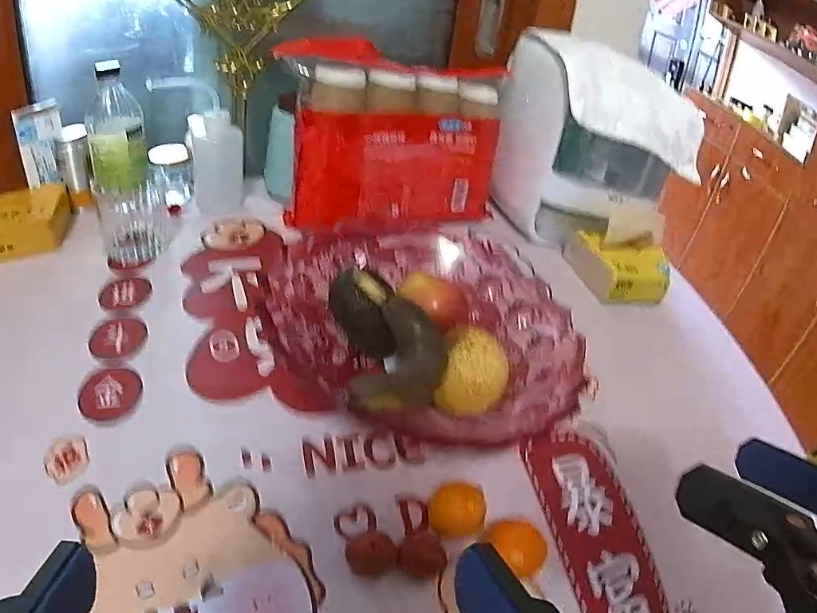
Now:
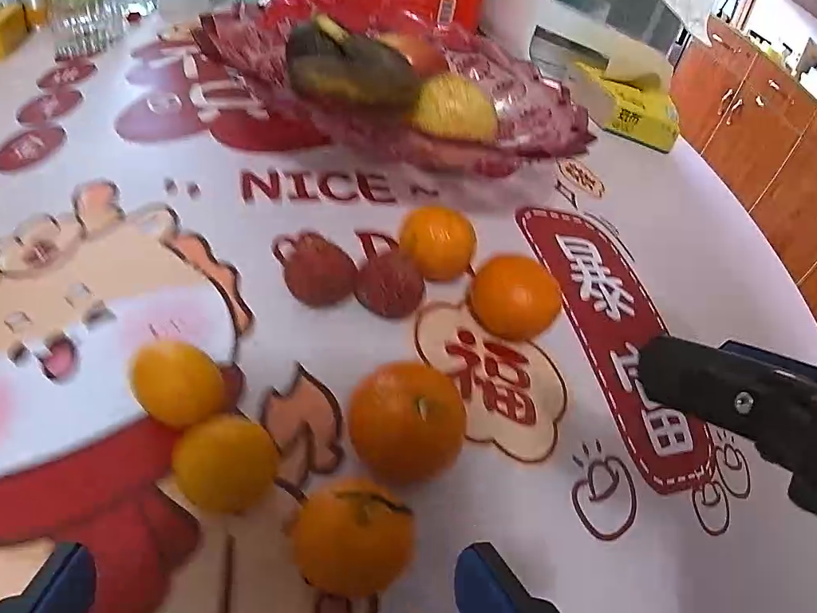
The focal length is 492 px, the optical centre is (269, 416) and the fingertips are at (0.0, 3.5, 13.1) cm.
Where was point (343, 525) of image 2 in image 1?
out of view
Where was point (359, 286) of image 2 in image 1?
[399, 561]
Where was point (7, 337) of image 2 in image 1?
[139, 601]
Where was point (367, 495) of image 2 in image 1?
out of view
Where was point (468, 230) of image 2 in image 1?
[480, 501]
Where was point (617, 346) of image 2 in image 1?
[594, 558]
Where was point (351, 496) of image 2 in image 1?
out of view
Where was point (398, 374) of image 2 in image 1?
out of view
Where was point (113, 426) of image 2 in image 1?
out of view
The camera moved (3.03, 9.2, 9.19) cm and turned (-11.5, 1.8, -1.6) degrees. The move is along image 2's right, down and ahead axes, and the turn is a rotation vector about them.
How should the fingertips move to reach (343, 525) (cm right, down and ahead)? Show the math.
Match in image 1: out of view, so can't triangulate
Depth by eye ≈ 14.3 cm
Right of the camera = (x − centre x) × depth / focal length = (343 − 269) × 14.3 / 492 = 2.2 cm
Down from the camera = (y − centre y) × depth / focal length = (525 − 416) × 14.3 / 492 = 3.2 cm
From the fingertips = (right, down, depth) − fingertips = (2.2, 3.2, 14.3) − (0.0, 3.5, 13.1) = (2.2, -0.3, 1.2) cm
Between the fingers? maybe
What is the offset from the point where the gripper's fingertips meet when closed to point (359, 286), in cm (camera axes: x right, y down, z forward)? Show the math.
Match in image 1: (399, 561)
Lens distortion: too large to triangulate
Depth by eye ≈ 21.3 cm
Right of the camera ≈ 4.1 cm
Down from the camera ≈ -5.8 cm
From the fingertips = (right, down, depth) − fingertips = (4.1, -5.8, 21.3) − (0.0, 3.5, 13.1) = (4.1, -9.3, 8.2) cm
Between the fingers? no
